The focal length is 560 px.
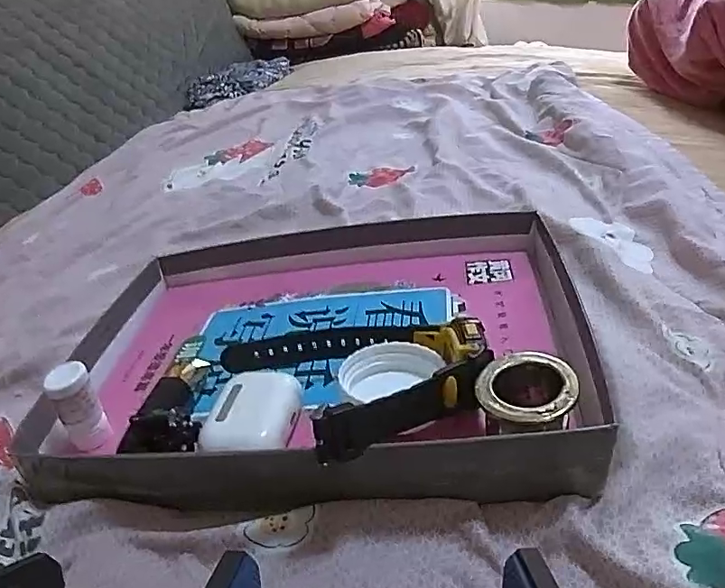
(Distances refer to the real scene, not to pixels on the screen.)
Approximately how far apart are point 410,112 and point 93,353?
60.8 centimetres

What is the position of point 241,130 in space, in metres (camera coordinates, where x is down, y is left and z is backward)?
(-0.282, 0.201, -0.894)

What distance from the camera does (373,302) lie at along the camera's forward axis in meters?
0.367

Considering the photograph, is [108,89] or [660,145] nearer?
[660,145]

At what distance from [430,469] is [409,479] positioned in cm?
1.0

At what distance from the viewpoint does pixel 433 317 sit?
1.109ft

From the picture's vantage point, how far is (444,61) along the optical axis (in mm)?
1422

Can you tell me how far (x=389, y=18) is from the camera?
1887mm

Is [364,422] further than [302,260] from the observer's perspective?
No

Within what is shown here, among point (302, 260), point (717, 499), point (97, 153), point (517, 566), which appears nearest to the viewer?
point (517, 566)

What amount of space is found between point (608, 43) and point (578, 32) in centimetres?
17.7

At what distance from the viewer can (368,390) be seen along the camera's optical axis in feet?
0.806

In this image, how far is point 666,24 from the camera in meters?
0.819

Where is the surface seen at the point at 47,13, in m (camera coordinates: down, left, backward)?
(-0.648, 0.665, -0.949)

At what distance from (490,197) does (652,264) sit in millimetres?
180

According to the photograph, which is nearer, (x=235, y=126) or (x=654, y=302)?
(x=654, y=302)

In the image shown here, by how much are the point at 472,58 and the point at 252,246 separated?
1282 mm

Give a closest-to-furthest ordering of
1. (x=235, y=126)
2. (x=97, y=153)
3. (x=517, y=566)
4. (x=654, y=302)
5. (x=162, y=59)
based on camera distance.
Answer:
1. (x=517, y=566)
2. (x=654, y=302)
3. (x=235, y=126)
4. (x=97, y=153)
5. (x=162, y=59)

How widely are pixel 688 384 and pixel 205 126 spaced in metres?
0.915

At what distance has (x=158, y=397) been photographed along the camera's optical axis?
281 mm

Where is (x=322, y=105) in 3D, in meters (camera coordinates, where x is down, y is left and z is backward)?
(-0.333, 0.070, -0.932)

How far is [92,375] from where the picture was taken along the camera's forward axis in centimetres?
33.7

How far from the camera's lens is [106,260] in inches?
21.07
